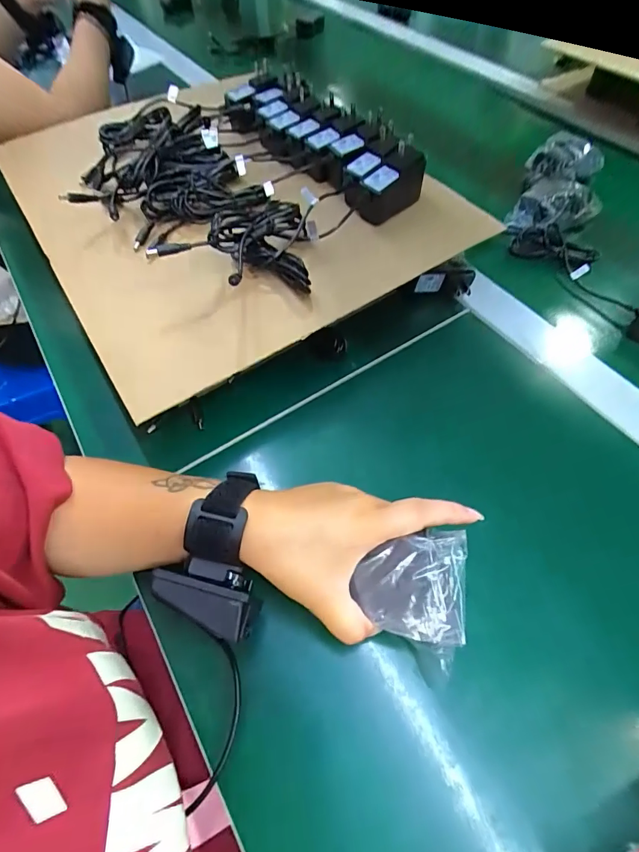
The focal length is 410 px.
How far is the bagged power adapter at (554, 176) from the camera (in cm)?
52.9
